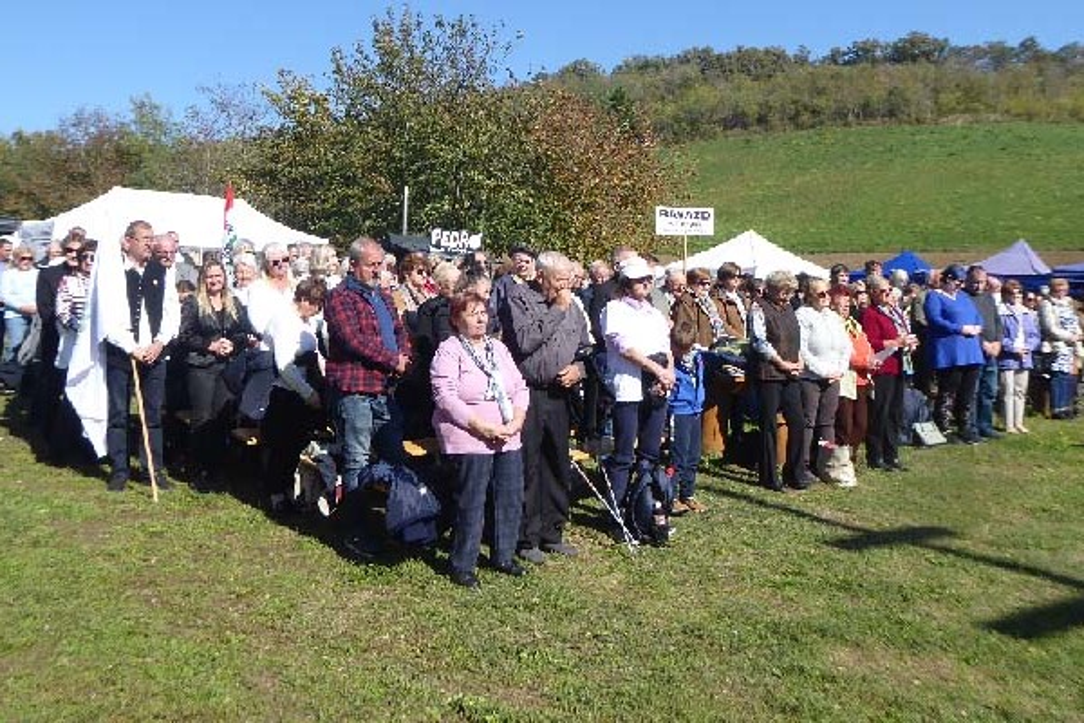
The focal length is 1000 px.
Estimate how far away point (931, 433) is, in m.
10.484
